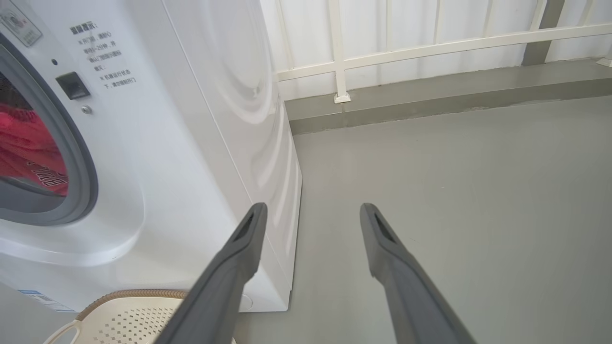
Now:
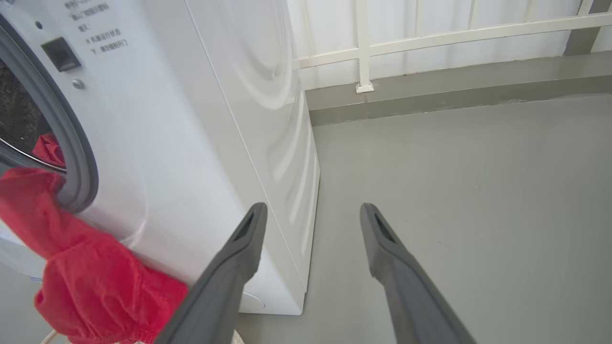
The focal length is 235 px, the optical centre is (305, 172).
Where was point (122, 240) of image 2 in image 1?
[119, 246]
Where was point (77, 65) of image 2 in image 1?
[87, 94]
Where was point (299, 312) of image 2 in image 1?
[285, 308]
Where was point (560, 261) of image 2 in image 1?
[514, 250]
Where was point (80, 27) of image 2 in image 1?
[96, 68]
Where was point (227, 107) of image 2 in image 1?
[215, 125]
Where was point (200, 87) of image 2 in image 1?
[193, 111]
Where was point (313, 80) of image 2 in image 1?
[293, 92]
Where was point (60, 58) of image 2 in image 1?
[72, 88]
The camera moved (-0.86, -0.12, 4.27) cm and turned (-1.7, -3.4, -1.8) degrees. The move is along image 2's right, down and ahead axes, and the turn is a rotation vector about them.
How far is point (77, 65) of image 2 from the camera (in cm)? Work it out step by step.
Same point in image 1: (87, 94)
Lens distortion: too large to triangulate
Estimated depth ≈ 16.9 cm
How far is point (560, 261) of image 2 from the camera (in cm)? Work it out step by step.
Same point in image 1: (514, 250)
Lens distortion: too large to triangulate
Estimated depth ≈ 39.3 cm
